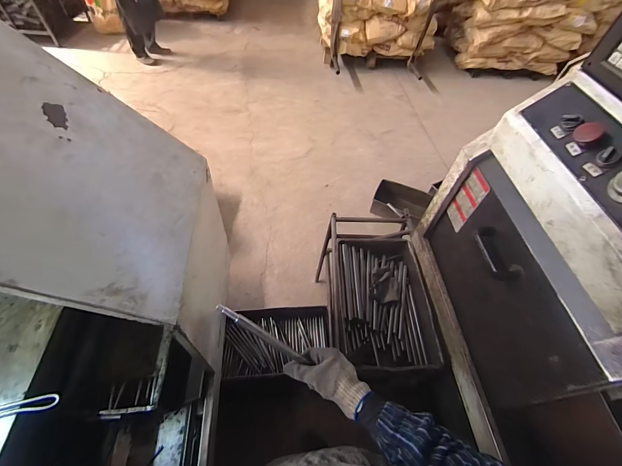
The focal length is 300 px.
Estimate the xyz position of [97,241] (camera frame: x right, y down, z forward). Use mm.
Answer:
(-312, 13, 431)

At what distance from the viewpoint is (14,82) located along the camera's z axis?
438 mm

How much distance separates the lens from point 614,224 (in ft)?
1.475

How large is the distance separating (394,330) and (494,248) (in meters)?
0.433

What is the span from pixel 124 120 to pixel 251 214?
1.639 meters

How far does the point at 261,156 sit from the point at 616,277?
2.544m

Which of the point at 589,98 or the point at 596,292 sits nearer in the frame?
the point at 596,292

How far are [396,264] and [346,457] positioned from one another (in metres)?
0.787

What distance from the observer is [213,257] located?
2.482ft

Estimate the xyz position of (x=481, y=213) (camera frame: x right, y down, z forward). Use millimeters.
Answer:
(446, -52, 775)

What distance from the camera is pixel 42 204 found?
400 millimetres

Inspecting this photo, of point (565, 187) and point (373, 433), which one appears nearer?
point (373, 433)

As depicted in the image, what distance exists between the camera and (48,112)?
0.457m

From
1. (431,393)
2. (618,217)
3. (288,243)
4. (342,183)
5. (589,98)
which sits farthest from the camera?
(342,183)

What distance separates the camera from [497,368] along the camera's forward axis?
2.490 ft

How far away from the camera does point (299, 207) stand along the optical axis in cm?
229.7

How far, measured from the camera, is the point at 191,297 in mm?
559

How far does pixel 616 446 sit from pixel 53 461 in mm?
1121

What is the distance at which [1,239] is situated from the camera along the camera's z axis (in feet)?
1.151

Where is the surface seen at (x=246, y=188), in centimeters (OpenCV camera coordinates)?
(-52.0, -35.8, 240.0)

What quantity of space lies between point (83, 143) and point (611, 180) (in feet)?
2.759

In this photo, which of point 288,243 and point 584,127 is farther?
point 288,243

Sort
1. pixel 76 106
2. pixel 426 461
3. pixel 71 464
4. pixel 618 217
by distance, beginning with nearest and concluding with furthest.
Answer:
pixel 426 461 < pixel 618 217 < pixel 76 106 < pixel 71 464
